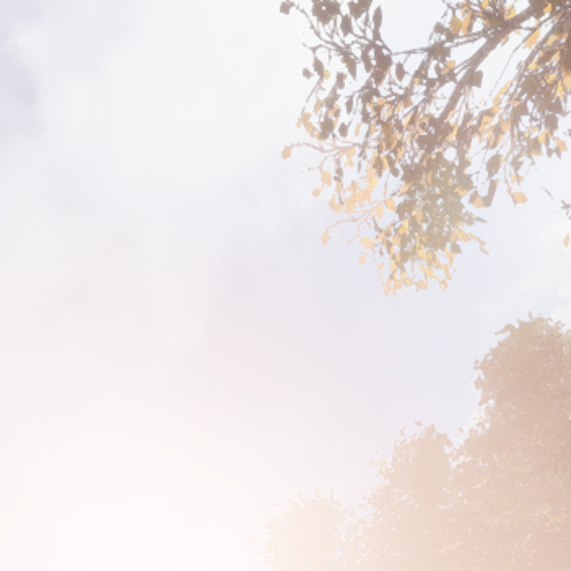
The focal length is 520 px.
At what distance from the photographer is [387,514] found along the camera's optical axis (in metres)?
65.7

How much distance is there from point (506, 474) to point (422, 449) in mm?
14597

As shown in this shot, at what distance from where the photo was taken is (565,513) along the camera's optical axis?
227ft

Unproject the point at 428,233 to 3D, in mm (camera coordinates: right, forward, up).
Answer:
(7451, 26732, 2495)

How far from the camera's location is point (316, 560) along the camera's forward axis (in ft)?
212

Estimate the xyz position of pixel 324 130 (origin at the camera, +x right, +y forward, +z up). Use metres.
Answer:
(2.04, 25.83, 6.93)

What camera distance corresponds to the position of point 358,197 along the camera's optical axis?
2873cm

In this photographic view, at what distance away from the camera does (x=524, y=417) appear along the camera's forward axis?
56380 mm

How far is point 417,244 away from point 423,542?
4315 centimetres

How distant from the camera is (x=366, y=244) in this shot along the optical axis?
26.8 metres

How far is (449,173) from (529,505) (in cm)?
5561

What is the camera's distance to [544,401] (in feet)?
178

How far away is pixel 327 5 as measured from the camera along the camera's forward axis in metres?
20.1

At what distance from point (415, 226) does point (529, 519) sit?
5251 centimetres

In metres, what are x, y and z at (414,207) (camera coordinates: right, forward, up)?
(7.14, 28.73, 4.03)

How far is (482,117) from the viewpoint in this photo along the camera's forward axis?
946 inches

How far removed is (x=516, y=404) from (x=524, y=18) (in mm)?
44130
